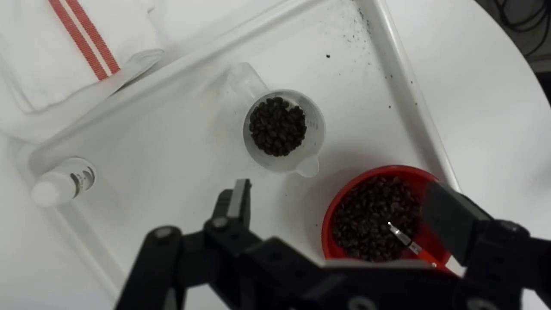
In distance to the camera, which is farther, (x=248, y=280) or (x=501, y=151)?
(x=501, y=151)

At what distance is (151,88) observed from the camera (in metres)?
0.357

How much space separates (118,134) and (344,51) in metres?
0.289

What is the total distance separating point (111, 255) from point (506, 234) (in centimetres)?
42.8

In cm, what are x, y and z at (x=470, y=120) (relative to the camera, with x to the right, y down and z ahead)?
(25.4, -4.5, 41.3)

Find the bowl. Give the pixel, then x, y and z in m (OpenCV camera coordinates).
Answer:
[326, 232], at (0.059, 0.091, 0.371)

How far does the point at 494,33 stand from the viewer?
39.6 cm

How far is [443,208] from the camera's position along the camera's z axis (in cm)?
14.3

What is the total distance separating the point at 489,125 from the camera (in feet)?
1.362

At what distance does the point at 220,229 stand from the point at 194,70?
0.296 meters

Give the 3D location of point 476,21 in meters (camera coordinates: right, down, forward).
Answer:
(0.249, -0.165, 0.392)

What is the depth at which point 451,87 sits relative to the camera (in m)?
0.404

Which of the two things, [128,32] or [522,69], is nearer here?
[128,32]

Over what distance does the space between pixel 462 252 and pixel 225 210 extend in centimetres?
9.9

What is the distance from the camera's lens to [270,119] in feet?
1.226

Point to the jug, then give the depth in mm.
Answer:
(312,144), 376 mm

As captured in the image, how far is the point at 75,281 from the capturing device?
40.7cm

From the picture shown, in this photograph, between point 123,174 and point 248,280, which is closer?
point 248,280

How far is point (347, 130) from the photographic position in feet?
1.310
